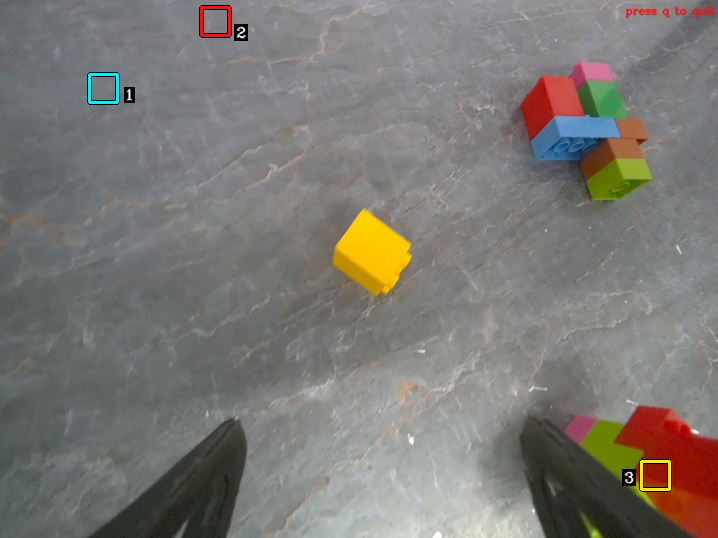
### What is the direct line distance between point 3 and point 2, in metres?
0.409

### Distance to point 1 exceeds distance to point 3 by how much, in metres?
0.090

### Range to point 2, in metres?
0.258

